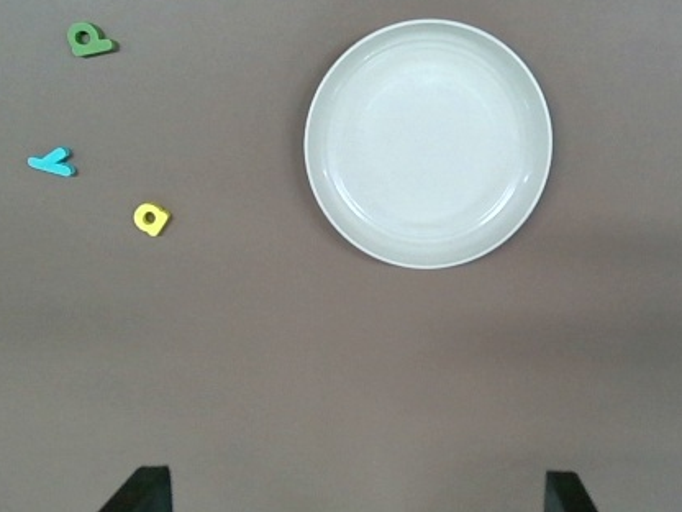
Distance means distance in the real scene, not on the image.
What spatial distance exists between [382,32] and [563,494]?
1.355 feet

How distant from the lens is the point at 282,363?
1.937ft

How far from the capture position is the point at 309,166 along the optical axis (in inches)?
20.17

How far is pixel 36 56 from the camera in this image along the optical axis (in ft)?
1.739

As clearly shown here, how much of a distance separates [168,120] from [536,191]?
0.308m

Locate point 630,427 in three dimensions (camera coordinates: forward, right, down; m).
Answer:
(0.581, 0.277, 0.164)

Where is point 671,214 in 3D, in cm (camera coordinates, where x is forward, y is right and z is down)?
(52.3, 28.6, -3.6)

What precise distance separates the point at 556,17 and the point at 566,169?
123 mm

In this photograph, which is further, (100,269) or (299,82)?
(100,269)

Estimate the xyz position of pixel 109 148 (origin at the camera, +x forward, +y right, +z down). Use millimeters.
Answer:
(547, -191, -89)

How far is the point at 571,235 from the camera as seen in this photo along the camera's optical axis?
535 millimetres

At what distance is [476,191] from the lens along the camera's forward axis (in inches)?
20.81

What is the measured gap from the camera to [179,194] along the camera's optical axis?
553 millimetres

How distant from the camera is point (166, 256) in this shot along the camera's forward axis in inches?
22.45

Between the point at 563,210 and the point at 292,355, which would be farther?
the point at 292,355

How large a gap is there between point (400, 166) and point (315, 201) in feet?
0.257

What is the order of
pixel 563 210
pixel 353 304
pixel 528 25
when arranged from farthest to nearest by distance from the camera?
pixel 353 304 > pixel 563 210 > pixel 528 25

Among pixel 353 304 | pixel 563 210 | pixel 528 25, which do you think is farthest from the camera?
pixel 353 304

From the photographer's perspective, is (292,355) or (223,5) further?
(292,355)

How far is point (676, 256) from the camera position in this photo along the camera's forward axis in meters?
0.532

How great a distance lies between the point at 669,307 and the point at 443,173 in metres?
0.241

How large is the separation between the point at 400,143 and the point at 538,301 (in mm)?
187

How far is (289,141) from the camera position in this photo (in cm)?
53.4
